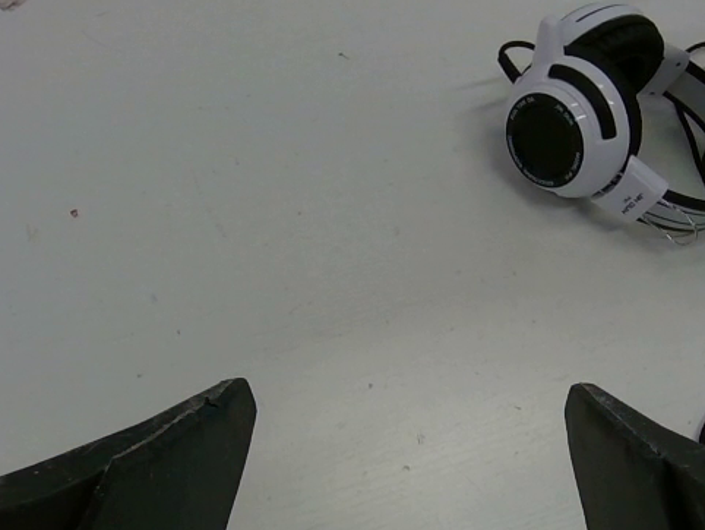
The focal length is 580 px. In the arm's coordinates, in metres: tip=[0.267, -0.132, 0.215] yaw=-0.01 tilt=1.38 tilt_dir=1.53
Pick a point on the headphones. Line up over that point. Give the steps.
Headphones: pixel (603, 54)
Going straight down, the gripper lands at: (365, 525)
Gap right in the image ≈ 0.136 m
Gap up in the image ≈ 0.288 m
Image right, in the arm's axes = (cos(yaw), sin(yaw)) = (cos(-0.01), sin(-0.01)) = (1.000, -0.010)
Image up, in the arm's axes = (-sin(yaw), cos(yaw)) = (0.010, 1.000)
Move = gap right · image right + gap up · image up = 0.136 · (1.000, -0.010) + 0.288 · (0.010, 1.000) = (0.139, 0.287) m
Target = tip + move = (0.267, -0.132) + (0.139, 0.287) = (0.406, 0.155) m
Length of the move = √(0.139² + 0.287²) = 0.319 m
Lined up before the move (within 0.02 m)? 0.319 ≥ 0.02, so no
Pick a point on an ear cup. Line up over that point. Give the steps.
Ear cup: pixel (632, 43)
Going straight down, the gripper lands at: (365, 525)
Gap right in the image ≈ 0.162 m
Gap up in the image ≈ 0.311 m
Image right, in the arm's axes = (cos(yaw), sin(yaw)) = (cos(-0.01), sin(-0.01)) = (1.000, -0.010)
Image up, in the arm's axes = (-sin(yaw), cos(yaw)) = (0.010, 1.000)
Move = gap right · image right + gap up · image up = 0.162 · (1.000, -0.010) + 0.311 · (0.010, 1.000) = (0.165, 0.309) m
Target = tip + move = (0.267, -0.132) + (0.165, 0.309) = (0.432, 0.177) m
Length of the move = √(0.165² + 0.309²) = 0.350 m
Lined up before the move (within 0.02 m)? 0.350 ≥ 0.02, so no
